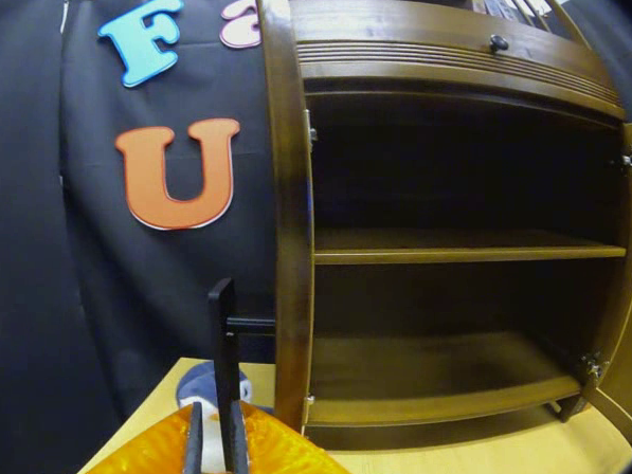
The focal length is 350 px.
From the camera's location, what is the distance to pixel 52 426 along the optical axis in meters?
0.460

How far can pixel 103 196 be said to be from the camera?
0.650 metres

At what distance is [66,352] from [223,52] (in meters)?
0.886

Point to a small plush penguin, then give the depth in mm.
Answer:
(194,388), 328 mm

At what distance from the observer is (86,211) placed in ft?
2.092

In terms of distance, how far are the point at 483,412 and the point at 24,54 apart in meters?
1.173

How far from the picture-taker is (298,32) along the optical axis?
0.328 m

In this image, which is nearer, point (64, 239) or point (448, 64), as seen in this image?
point (448, 64)

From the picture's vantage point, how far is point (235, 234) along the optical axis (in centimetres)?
76.5

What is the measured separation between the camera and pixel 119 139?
2.171ft

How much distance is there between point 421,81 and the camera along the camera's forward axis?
332mm

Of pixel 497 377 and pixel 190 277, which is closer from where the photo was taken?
pixel 497 377

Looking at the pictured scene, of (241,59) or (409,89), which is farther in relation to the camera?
(241,59)

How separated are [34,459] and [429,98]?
1.040m

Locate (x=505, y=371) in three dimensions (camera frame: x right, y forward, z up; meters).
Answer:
(0.358, 0.494, -0.253)

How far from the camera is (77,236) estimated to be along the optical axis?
0.640 m

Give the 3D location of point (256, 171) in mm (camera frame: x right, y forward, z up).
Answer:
(-131, 754, 170)

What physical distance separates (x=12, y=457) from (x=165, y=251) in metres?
0.683
